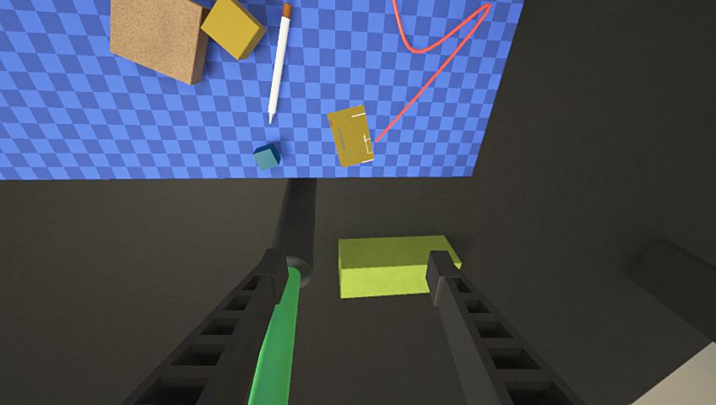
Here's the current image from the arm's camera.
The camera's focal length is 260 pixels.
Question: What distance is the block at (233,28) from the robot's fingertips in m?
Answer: 0.29 m

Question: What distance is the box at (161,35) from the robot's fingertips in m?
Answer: 0.33 m

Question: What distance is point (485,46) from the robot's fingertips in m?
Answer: 0.36 m

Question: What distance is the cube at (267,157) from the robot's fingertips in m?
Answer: 0.28 m

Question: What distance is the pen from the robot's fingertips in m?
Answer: 0.29 m

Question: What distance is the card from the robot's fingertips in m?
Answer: 0.28 m

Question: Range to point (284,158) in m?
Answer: 0.39 m

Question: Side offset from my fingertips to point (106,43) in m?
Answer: left 0.29 m

